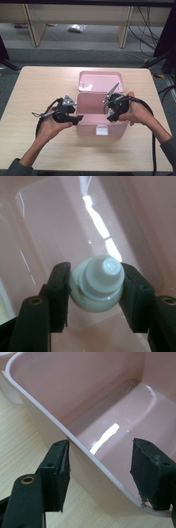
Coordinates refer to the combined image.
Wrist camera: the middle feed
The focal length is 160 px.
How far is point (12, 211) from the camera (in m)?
0.202
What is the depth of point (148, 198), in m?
0.194
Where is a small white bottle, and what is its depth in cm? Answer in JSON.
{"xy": [98, 284], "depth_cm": 7.5}
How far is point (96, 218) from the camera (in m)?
0.215
